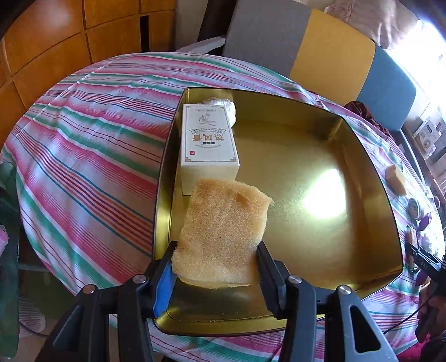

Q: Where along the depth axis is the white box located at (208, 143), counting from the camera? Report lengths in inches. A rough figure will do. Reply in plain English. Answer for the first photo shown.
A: About 6in.
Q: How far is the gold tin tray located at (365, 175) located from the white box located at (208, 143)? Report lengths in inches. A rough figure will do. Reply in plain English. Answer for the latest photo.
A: I get 9in.
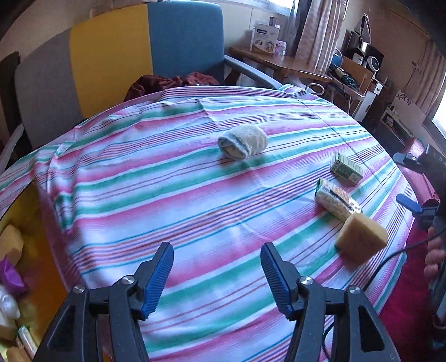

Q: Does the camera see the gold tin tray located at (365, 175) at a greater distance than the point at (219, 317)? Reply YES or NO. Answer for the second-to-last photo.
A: YES
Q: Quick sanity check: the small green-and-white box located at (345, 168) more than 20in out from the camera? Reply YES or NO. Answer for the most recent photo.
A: NO
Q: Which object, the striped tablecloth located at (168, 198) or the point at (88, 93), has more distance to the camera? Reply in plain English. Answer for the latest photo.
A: I'd go with the point at (88, 93).
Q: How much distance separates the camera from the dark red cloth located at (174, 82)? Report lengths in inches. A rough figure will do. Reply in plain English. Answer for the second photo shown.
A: I'd say 20in.
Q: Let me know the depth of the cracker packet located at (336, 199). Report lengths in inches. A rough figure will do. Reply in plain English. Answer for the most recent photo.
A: Depth: 9in.
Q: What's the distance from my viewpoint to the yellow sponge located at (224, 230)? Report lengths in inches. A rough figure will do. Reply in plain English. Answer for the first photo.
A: Maybe 4in.
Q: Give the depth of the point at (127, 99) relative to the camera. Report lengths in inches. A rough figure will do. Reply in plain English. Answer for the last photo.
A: 19in or so.
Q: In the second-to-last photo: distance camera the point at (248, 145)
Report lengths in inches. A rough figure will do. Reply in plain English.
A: I'd estimate 10in.
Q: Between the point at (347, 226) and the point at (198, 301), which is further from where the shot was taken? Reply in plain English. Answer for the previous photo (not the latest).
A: The point at (347, 226) sits farther back.
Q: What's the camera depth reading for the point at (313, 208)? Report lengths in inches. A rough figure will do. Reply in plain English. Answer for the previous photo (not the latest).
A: About 8in.
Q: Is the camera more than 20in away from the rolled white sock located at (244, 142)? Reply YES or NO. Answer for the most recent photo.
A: NO
